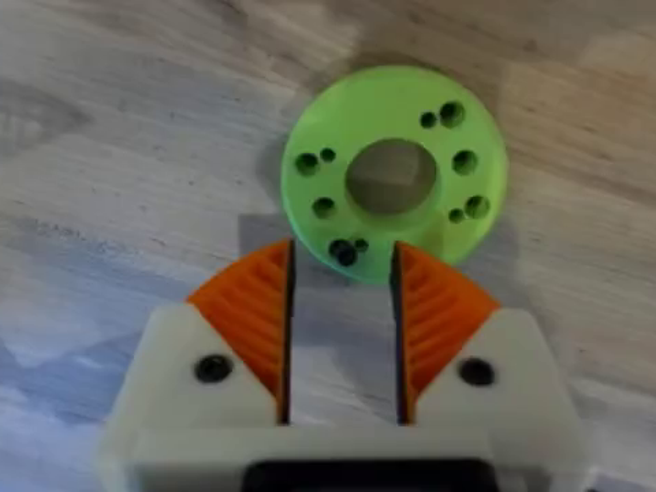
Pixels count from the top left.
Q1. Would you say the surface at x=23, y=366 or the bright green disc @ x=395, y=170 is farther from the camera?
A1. The surface at x=23, y=366 is deeper.

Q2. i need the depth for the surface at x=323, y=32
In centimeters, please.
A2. Approximately 19 centimetres.

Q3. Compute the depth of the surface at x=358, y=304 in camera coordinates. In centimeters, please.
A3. 24 centimetres or so.

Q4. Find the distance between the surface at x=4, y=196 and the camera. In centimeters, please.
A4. Maybe 23 centimetres.

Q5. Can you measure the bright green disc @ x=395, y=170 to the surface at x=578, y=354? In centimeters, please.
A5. It comes to 13 centimetres.

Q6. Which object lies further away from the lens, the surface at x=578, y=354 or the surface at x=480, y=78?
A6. The surface at x=578, y=354 is further away.

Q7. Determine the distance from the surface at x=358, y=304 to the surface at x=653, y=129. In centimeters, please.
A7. Estimated: 15 centimetres.

